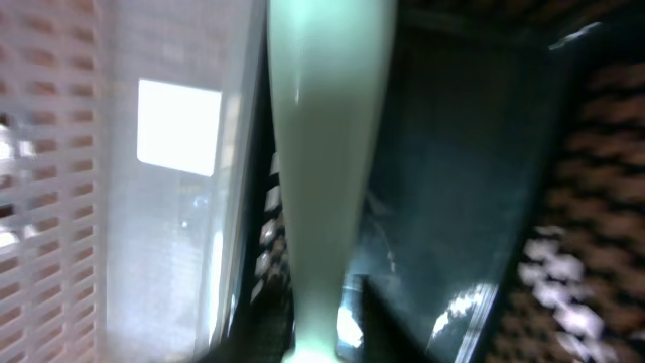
Which is closest to the pincers, the black basket at (464, 202) or the white basket at (91, 202)?
(A) the white basket (B) the black basket
B

